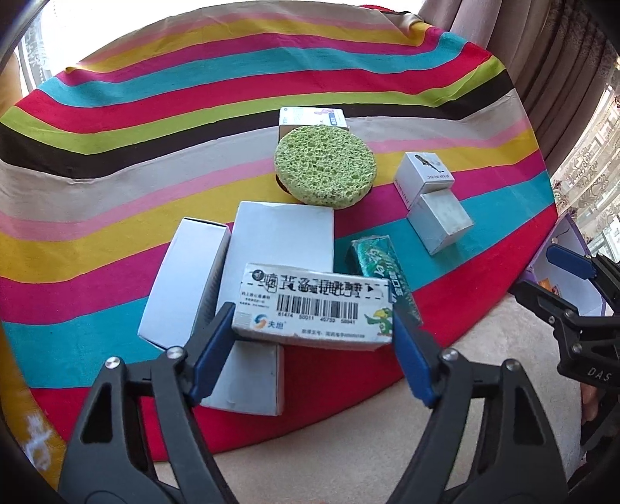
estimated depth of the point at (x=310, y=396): 5.0 in
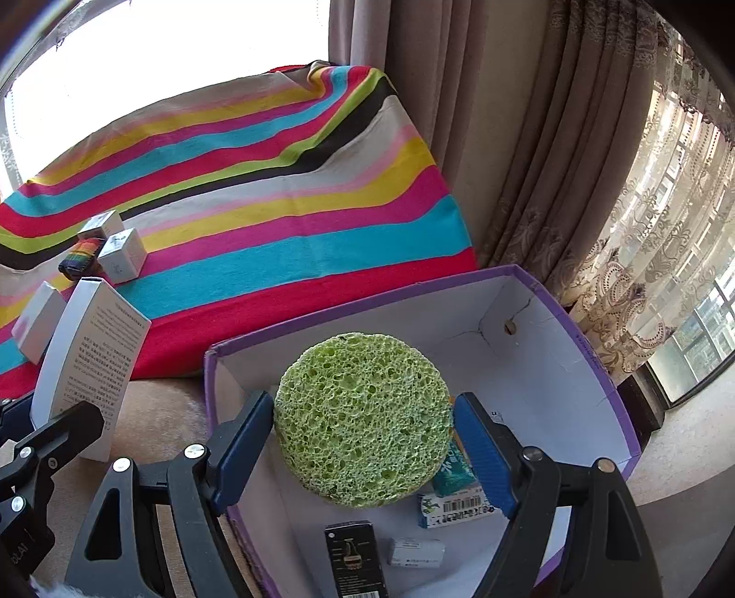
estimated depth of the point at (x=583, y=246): 24.1 in
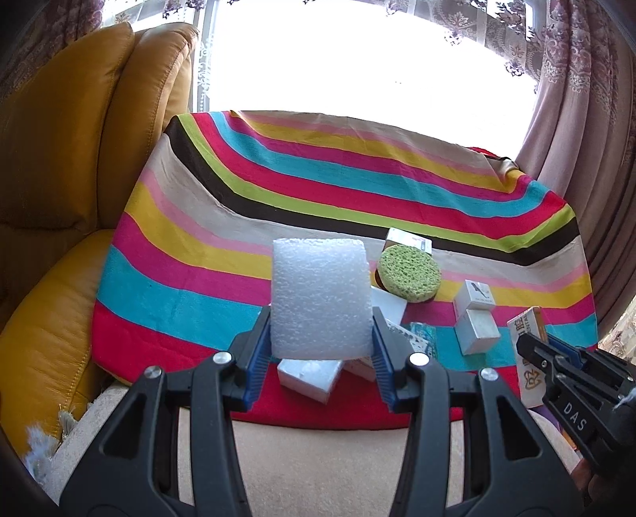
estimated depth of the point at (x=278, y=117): 20.8 in
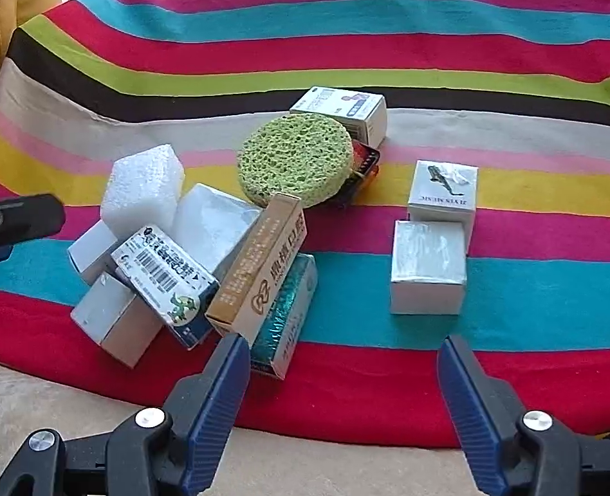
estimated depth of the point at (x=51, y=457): 2.4 in
